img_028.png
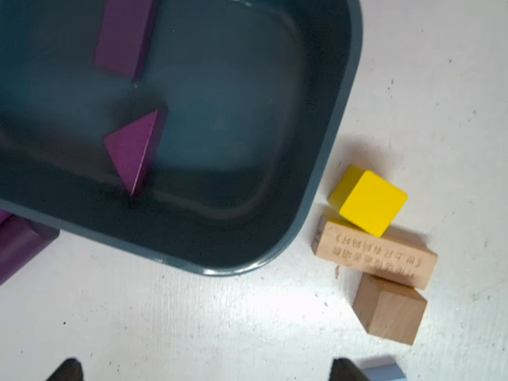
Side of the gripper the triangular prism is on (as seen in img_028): left
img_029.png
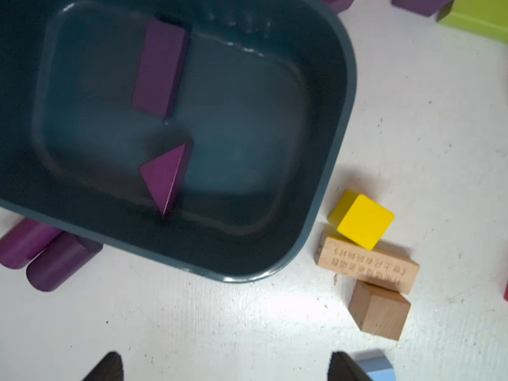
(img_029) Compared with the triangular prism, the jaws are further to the right in the image.
